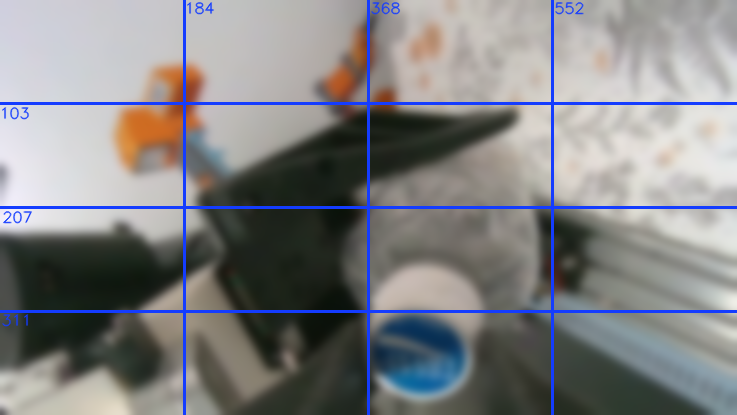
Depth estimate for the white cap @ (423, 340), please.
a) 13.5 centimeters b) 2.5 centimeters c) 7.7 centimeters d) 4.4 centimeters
a
